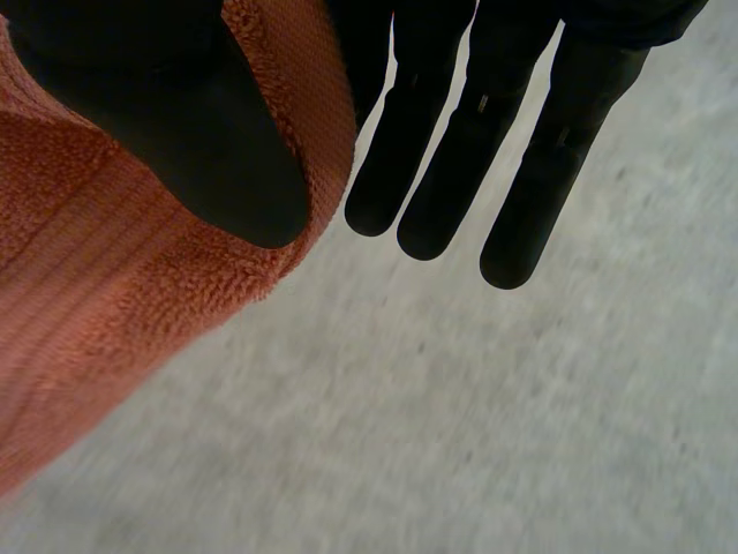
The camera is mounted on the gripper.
Query: Camera distance of the spot at pixel (674, 321)?
A. 64.3 cm
B. 34.0 cm
Result: B
Query: How far apart, point to point, are the spot at pixel (313, 446) and the spot at pixel (466, 532)?
A. 19.0 cm
B. 8.4 cm
C. 12.6 cm
D. 5.6 cm
Result: C
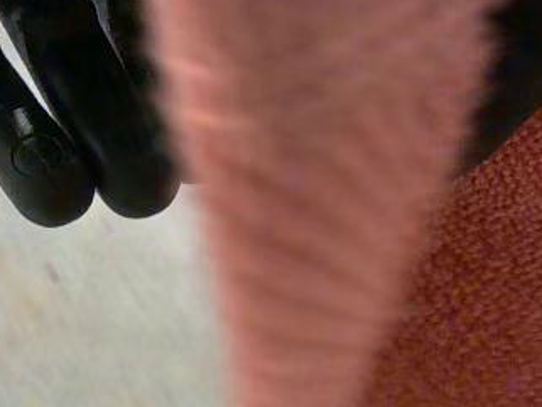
Query: Camera distance of the spot at pixel (53, 257)?
A. 26.3 cm
B. 37.8 cm
C. 54.3 cm
Result: C
Query: How far apart, point to point, are the spot at pixel (21, 311) and the spot at pixel (129, 402)?
A. 24.2 cm
B. 5.7 cm
C. 11.8 cm
D. 49.8 cm
Result: C
